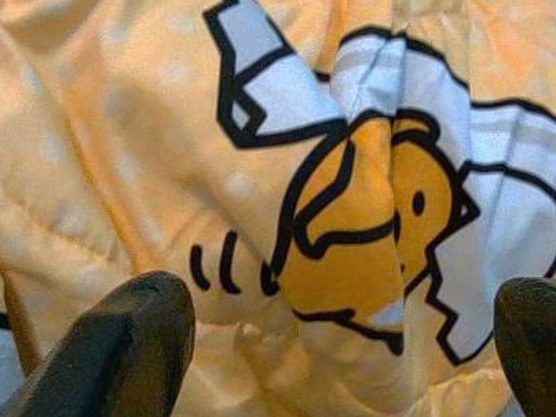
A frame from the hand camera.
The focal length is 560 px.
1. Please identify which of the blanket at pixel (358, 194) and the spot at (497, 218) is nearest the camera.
blanket at pixel (358, 194)
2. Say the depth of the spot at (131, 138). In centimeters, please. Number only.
22
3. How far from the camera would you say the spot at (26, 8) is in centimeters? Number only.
23
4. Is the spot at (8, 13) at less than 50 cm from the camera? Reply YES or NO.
YES
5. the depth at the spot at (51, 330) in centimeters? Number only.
22
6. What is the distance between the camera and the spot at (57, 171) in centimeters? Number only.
22
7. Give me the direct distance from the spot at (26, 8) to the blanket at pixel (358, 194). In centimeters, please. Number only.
15
